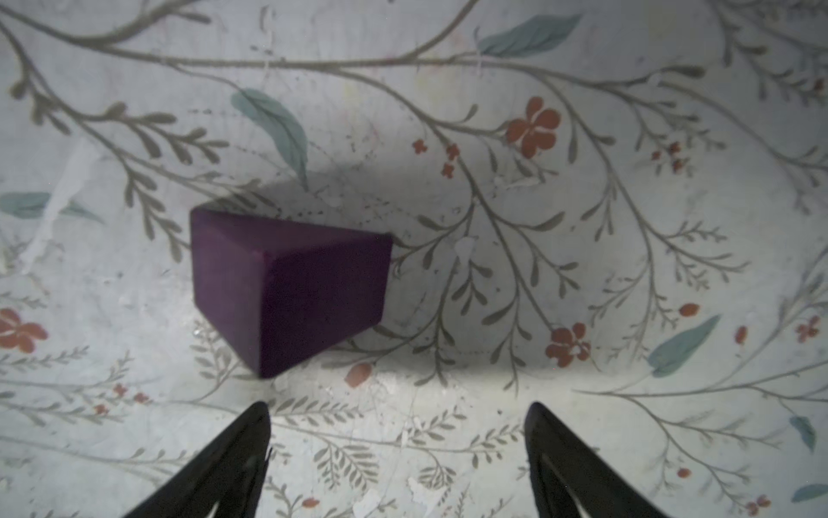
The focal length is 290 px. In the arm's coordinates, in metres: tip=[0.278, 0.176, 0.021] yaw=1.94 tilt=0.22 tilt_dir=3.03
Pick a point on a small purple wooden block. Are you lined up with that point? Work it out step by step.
Small purple wooden block: pixel (289, 283)
Going straight down, the gripper lands at: (391, 388)
Gap right in the picture ≈ -0.025 m
Gap up in the picture ≈ 0.050 m
Picture right, in the arm's axes = (cos(yaw), sin(yaw)) = (cos(1.94), sin(1.94)) = (-0.361, 0.933)
Picture up, in the arm's axes = (-sin(yaw), cos(yaw)) = (-0.933, -0.361)
Move = gap right * picture right + gap up * picture up = -0.025 * (-0.361, 0.933) + 0.050 * (-0.933, -0.361) = (-0.038, -0.041) m
Target = tip + move = (0.278, 0.176) + (-0.038, -0.041) = (0.240, 0.135) m
Length of the move = sqrt((-0.038)^2 + (-0.041)^2) = 0.056 m
Lined up (within 0.02 m)? 0.056 >= 0.02, so no
